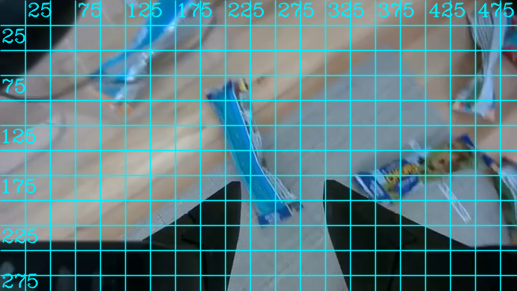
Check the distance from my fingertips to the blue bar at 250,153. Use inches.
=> 4.6 inches.
